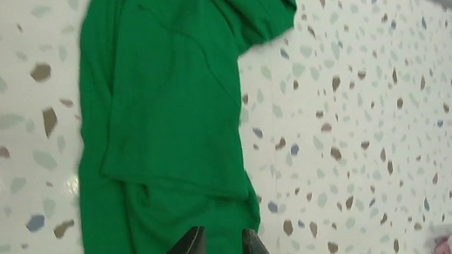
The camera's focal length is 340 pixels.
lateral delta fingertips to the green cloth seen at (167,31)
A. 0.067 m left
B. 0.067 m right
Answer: A.
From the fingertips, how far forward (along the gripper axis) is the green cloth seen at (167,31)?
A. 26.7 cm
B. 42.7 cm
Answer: A.
